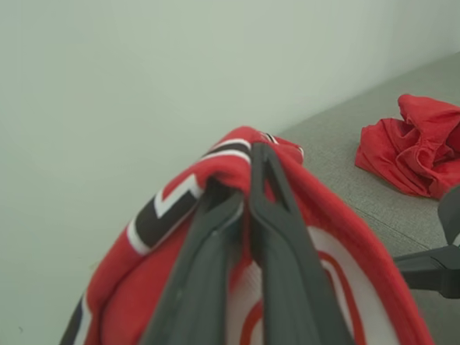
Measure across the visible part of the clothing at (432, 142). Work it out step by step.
Physical size ≈ 12.6 cm
Opposite edges: (415, 194), (447, 103)
Apparent size = √((447 − 415)² + (194 − 103)²) = 96 px
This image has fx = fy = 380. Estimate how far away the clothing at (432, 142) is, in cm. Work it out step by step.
Depth = focal length × physical size ÷ apparent size = 380 × 12.6 ÷ 96 = 49.9 cm
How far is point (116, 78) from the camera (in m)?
0.497
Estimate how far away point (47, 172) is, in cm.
47.9
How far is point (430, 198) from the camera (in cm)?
50.0
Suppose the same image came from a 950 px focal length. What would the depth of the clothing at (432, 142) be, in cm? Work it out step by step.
Depth = focal length × physical size ÷ apparent size = 950 × 12.6 ÷ 96 = 124.7 cm
